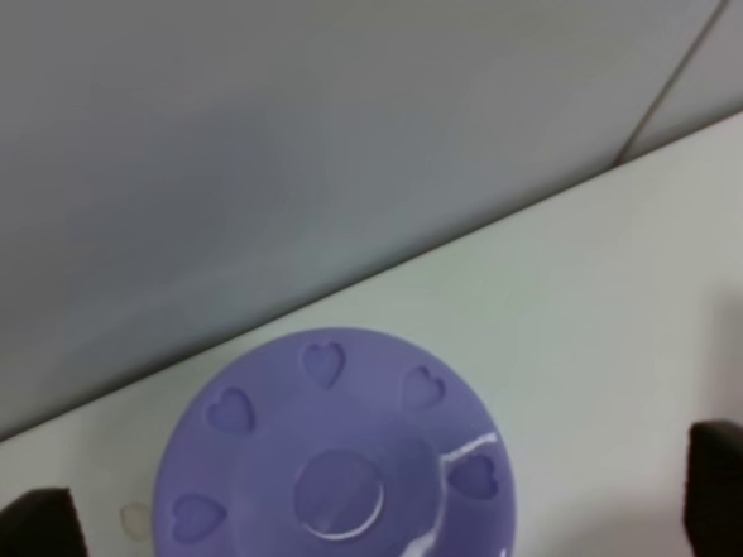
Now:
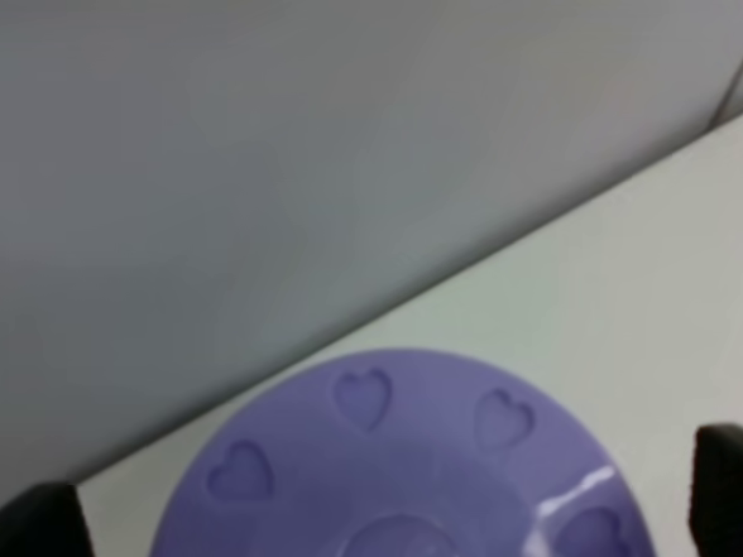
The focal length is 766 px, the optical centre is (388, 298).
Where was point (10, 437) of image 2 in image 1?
[38, 363]
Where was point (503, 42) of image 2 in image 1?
[464, 99]
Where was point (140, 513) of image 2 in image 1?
[136, 432]
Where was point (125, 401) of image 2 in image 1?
[129, 342]
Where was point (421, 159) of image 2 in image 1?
[389, 177]
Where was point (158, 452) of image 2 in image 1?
[152, 385]
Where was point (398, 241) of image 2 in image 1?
[362, 235]
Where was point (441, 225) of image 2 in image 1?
[398, 225]
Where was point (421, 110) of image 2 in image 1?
[394, 144]
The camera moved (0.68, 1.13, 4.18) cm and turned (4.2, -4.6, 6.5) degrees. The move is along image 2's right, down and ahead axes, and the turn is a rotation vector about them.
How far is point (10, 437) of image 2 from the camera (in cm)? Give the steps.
Match in image 1: (38, 363)
Lens distortion: small
Corrected for the turn = (38, 363) rotated by (-4.2, 4.6, -6.5) degrees = (119, 452)
Disparity in x = 119 - 10 = 109 px
Pixels from centre = 119 - 388 = -269 px
Depth = (focal length * move right - pixels from centre * move ahead) / disparity = (766 * 0.68 - (-269) * 4.18) / 109 = (520.88 - (-1124.42)) / 109 = 1645.3 / 109 = 15.1 cm
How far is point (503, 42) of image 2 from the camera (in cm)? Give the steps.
Match in image 1: (464, 99)
Lens distortion: small
Corrected for the turn = (464, 99) rotated by (-4.2, 4.6, -6.5) degrees = (505, 145)
Disparity in y = 145 - 42 = 103 px
Pixels from centre = 145 - 298 = -153 px
Depth = (focal length * move down - pixels from centre * move ahead) / disparity = (766 * 1.13 - (-153) * 4.18) / 103 = (865.58 - (-639.54)) / 103 = 1505.12 / 103 = 14.6 cm
